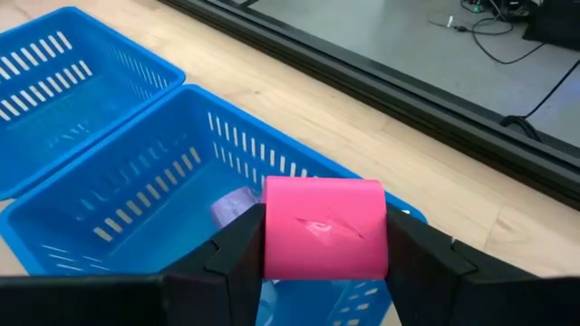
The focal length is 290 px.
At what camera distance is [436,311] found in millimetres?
66

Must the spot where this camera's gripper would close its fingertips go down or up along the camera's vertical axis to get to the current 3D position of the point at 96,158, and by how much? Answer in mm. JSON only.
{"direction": "up", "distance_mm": 22}

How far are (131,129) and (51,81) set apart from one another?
15.8cm

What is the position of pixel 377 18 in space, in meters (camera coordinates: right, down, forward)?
(0.552, -0.950, 1.882)

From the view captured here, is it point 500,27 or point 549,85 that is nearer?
point 549,85

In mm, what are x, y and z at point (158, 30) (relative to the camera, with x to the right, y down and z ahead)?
(-145, -147, 315)

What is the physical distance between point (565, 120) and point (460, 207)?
158.2 centimetres

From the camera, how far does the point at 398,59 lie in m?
1.631

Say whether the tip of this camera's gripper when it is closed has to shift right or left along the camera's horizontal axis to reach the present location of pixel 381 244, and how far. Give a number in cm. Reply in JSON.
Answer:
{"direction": "right", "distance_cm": 1.8}

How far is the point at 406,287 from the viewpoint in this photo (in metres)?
0.079

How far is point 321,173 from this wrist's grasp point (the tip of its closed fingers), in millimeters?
38

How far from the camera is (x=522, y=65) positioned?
1559 mm

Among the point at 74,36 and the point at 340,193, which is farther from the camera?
the point at 74,36

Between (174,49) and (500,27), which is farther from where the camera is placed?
(500,27)

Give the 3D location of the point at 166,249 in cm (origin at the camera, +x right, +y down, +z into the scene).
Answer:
(-7.4, 4.9, 17.1)

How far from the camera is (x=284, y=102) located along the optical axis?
0.245m

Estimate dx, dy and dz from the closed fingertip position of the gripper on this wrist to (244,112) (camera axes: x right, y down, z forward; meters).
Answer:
(-0.036, -0.047, 0.048)

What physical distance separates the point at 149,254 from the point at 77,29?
0.199 m

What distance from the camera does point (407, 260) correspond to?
0.257 ft

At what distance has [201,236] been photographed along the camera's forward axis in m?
0.176

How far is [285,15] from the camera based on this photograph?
6.360 ft

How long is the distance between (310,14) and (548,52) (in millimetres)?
1401

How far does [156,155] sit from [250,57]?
15.5 centimetres

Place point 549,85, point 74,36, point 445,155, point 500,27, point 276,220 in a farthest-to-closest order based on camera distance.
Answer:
1. point 500,27
2. point 549,85
3. point 74,36
4. point 445,155
5. point 276,220

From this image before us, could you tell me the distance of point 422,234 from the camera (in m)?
0.077

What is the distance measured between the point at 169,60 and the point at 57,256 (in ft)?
0.690

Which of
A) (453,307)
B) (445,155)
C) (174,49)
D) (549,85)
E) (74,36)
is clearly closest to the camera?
(453,307)
